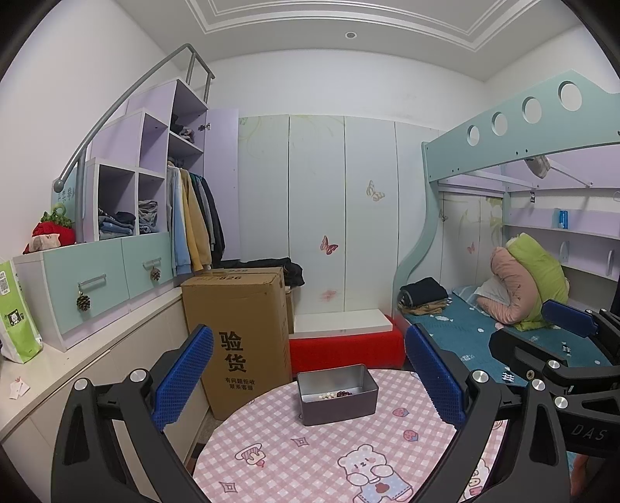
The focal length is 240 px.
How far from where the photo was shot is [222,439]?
320mm

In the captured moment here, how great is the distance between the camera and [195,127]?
141.1cm

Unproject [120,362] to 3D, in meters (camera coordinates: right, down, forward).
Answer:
(-0.599, 0.324, 0.518)

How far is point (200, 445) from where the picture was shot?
85.7 cm

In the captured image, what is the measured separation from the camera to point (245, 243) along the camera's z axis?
165.7 cm

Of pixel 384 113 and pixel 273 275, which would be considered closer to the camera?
pixel 273 275

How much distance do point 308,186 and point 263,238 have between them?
48.2 cm

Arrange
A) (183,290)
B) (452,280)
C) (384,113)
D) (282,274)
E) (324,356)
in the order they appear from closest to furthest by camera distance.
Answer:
(183,290), (282,274), (324,356), (384,113), (452,280)

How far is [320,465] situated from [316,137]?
1.77 metres

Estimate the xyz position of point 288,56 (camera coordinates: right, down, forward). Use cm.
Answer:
(-19.4, -168.6, 144.5)

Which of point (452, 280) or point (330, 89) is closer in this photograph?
point (330, 89)

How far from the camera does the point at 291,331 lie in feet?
4.70

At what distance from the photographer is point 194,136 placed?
1.42 meters

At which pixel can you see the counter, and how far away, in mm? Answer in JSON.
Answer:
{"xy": [295, 457], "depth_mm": 293}

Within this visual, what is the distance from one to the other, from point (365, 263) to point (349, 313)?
1.283ft

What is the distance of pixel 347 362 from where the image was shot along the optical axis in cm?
143.4

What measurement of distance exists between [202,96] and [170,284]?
1.50 m

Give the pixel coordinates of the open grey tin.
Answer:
(336, 394)

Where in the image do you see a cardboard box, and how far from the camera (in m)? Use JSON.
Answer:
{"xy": [236, 329], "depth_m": 0.990}

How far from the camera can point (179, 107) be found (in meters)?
1.22
